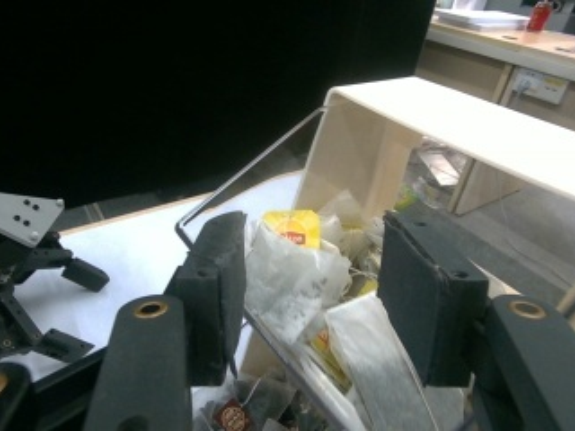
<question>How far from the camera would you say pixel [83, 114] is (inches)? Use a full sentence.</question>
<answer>Pixel [83, 114] lies at roughly 36.0 inches from the camera.</answer>
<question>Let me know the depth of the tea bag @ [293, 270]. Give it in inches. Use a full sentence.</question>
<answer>The scene depth at the tea bag @ [293, 270] is 5.8 inches.</answer>
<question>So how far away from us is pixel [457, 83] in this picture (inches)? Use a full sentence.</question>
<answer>Pixel [457, 83] is at a depth of 63.4 inches.</answer>
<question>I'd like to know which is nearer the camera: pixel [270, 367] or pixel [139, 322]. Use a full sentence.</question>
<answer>Of pixel [270, 367] and pixel [139, 322], the camera is closer to pixel [139, 322].</answer>
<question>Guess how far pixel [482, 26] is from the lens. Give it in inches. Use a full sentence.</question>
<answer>The range from the camera to pixel [482, 26] is 61.6 inches.</answer>
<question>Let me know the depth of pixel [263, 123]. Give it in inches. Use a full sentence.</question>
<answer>The range from the camera to pixel [263, 123] is 48.7 inches.</answer>
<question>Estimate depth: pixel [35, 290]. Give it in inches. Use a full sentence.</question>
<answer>Pixel [35, 290] lies at roughly 15.1 inches from the camera.</answer>
